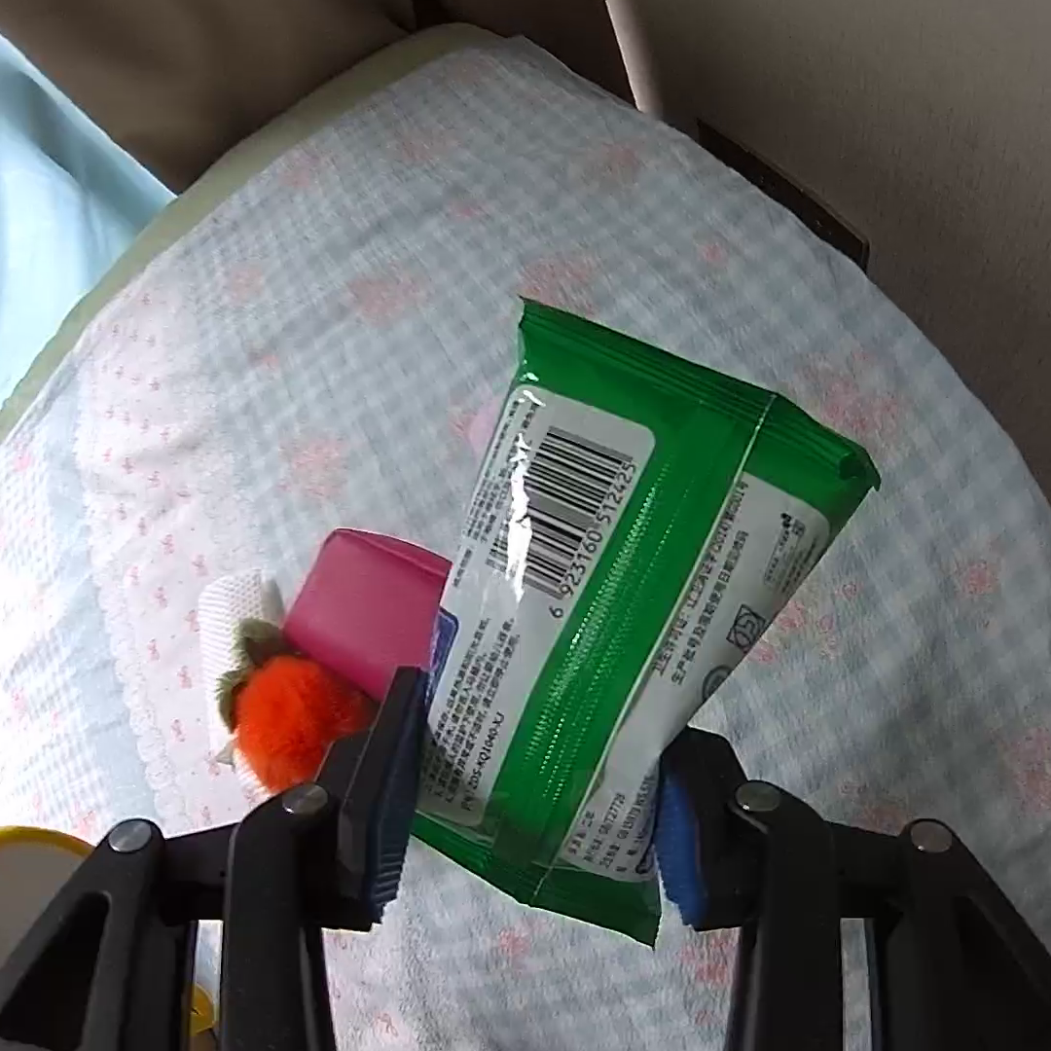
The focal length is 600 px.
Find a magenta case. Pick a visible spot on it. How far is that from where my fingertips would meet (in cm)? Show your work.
Where the fingertips would meet: at (528, 696), depth ≈ 12.9 cm
Magenta case: at (364, 613), depth ≈ 26.4 cm
Forward = object depth − fingertip depth = 26.4 − 12.9 = 13.5 cm
Right of the fingertips ≈ -7.4 cm
Down from the fingertips ≈ 0.1 cm
Distance = √(forward² + right² + down²) = √(13.5² + (-7.4)² + 0.1²) = 15.4 cm
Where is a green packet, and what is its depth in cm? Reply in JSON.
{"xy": [650, 507], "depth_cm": 8.9}
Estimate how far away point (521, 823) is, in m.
0.095
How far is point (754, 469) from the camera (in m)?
0.086
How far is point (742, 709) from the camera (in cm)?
23.6
